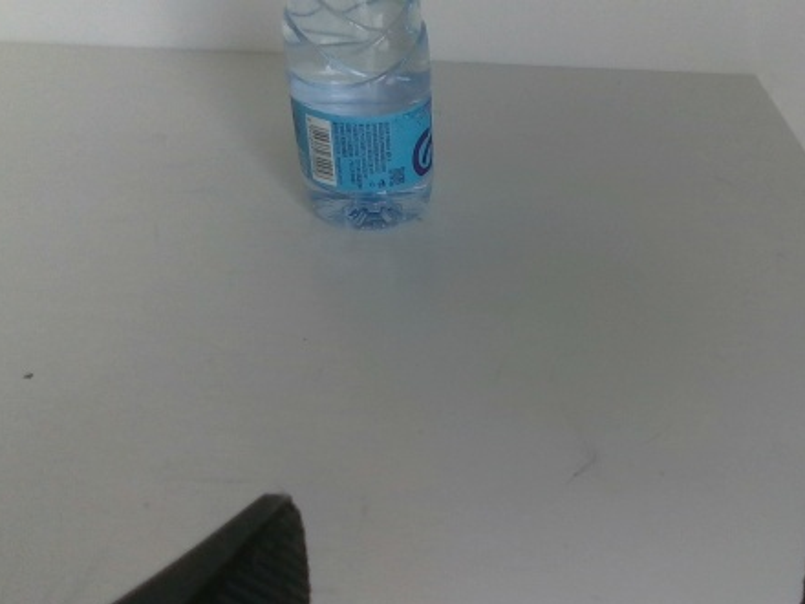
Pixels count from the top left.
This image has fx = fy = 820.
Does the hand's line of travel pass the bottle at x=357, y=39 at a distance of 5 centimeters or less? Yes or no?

no

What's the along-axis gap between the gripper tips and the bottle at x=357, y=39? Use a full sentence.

In the gripper's forward direction, the gap from the tips to the bottle at x=357, y=39 measures 285 millimeters.

